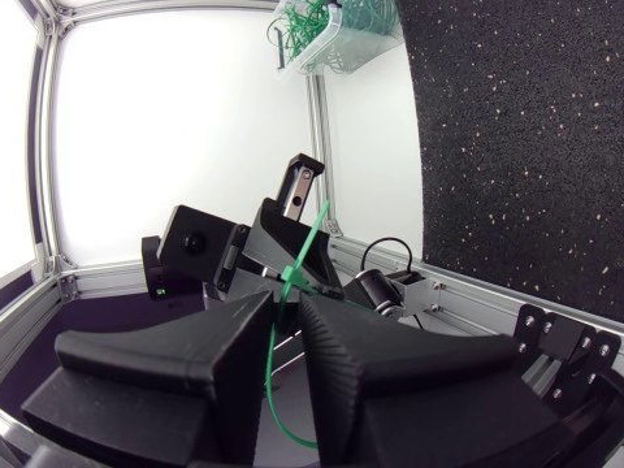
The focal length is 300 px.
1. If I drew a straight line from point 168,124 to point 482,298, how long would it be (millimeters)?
around 749 mm
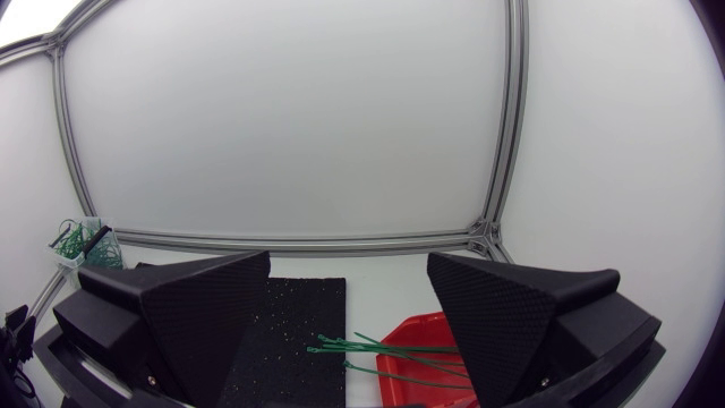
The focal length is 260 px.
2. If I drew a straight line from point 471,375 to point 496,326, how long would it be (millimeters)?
around 31 mm
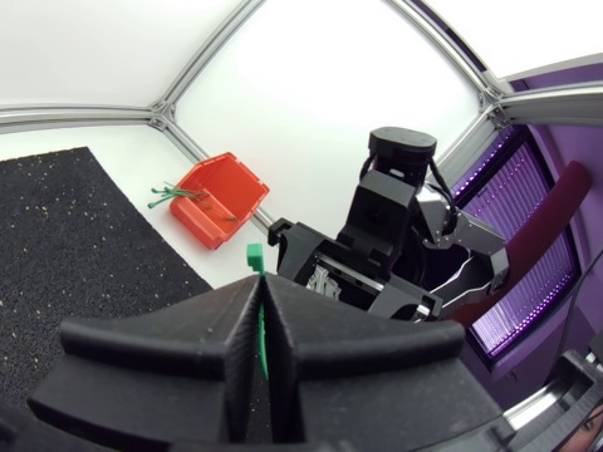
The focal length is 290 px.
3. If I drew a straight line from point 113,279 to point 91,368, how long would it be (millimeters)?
around 363 mm
